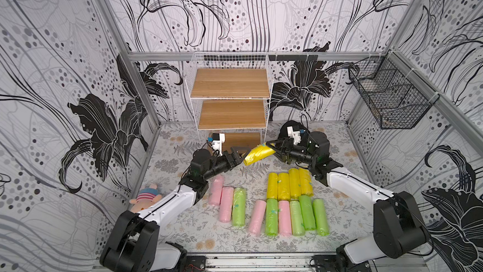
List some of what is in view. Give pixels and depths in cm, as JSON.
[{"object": "white wire wooden shelf", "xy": [229, 93], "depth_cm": 75.8}]
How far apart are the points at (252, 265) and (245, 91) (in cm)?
65.1
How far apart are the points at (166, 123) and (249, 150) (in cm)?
72.8
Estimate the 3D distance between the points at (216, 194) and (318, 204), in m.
0.449
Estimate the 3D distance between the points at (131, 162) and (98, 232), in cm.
32.6
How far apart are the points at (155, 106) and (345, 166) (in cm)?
109.2
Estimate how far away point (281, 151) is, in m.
0.740
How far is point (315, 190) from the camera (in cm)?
95.3
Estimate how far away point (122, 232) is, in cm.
43.3
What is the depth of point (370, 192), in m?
0.502
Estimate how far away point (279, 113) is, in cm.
123.9
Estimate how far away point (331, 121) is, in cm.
128.2
